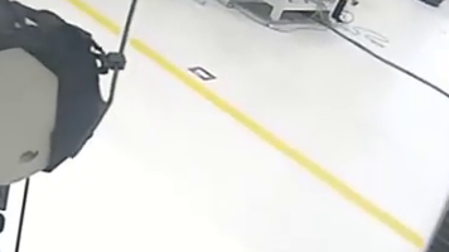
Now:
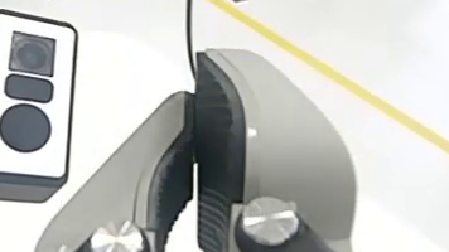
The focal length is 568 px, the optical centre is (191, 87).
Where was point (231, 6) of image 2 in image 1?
[199, 84]
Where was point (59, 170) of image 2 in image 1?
out of view
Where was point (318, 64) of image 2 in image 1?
[282, 144]
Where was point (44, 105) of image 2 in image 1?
out of view
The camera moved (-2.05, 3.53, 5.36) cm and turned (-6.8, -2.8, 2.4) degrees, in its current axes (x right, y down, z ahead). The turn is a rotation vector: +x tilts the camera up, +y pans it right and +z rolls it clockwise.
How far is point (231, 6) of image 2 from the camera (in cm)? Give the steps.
Same point in image 1: (199, 84)
Lens distortion: small
Without the rotation = (199, 84) rotated by (6.8, 2.8, -2.4) degrees = (225, 15)
Shift in y = 15 − 6 = 9 px, too small to triangulate
Depth by eye ≈ 268.2 cm
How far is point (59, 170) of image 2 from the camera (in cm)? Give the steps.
Same point in image 1: out of view, so can't triangulate
Depth by eye ≈ 19.9 cm
